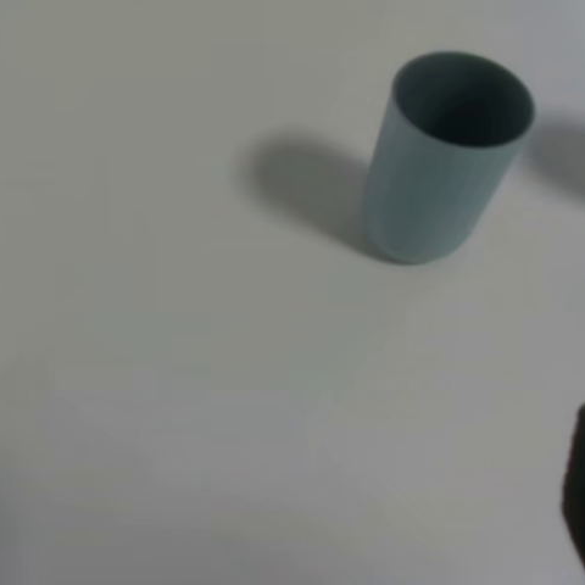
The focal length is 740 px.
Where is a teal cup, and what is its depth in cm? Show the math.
Location: (458, 118)
Opposite edges: (409, 262), (478, 56)
Apparent span = √((478 - 409)² + (262 - 56)²) = 217 px
True span ≈ 10.2 cm
Distance from the camera = focal length × true span / apparent span = 740 × 10.2 / 217 = 34.8 cm
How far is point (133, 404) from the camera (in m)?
0.33
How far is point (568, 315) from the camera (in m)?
0.37
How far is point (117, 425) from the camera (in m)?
0.32
